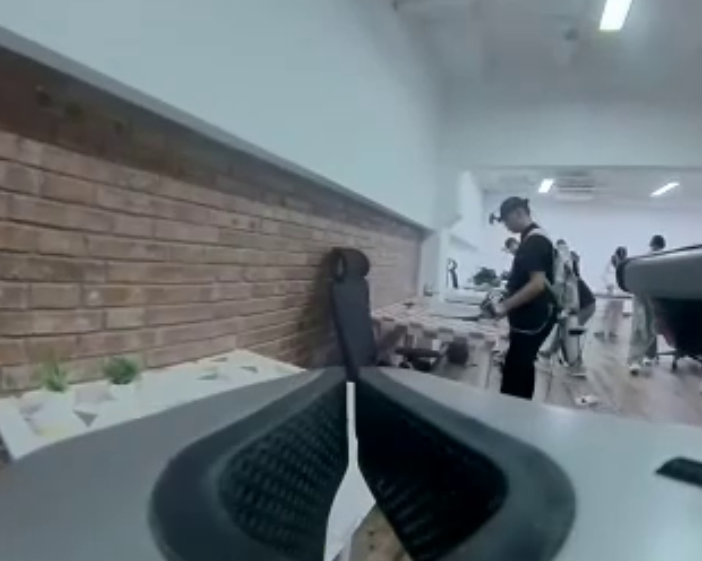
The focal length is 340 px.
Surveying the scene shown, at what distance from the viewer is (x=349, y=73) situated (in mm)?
1364

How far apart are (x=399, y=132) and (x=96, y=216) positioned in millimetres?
1873

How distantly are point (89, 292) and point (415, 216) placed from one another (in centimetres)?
229.9

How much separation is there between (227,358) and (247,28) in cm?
103.1

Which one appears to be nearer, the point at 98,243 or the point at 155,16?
the point at 155,16

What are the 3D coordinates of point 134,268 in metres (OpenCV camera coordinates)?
(-0.546, -0.013, 0.785)

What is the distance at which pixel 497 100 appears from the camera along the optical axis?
9.858ft

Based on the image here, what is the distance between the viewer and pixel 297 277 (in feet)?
4.836

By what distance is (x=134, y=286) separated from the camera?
794mm

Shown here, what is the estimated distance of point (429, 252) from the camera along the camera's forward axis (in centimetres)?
342.8

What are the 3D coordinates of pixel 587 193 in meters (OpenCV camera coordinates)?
(3.636, -1.185, 4.483)

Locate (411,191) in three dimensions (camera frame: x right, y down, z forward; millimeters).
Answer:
(444, -647, 2410)

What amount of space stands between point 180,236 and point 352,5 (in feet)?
4.376

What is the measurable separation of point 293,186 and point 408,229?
1816 millimetres

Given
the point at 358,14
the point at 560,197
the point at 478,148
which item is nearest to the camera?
the point at 358,14

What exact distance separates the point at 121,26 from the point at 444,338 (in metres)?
1.987

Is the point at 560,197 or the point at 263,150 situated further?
the point at 560,197

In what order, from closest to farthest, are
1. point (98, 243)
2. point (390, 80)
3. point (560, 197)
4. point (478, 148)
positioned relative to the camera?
1. point (98, 243)
2. point (390, 80)
3. point (478, 148)
4. point (560, 197)

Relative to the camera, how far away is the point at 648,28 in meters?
1.968

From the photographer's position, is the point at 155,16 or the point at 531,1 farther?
the point at 531,1

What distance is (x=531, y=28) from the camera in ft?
7.387

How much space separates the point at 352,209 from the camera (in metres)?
1.881

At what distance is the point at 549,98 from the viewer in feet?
9.160
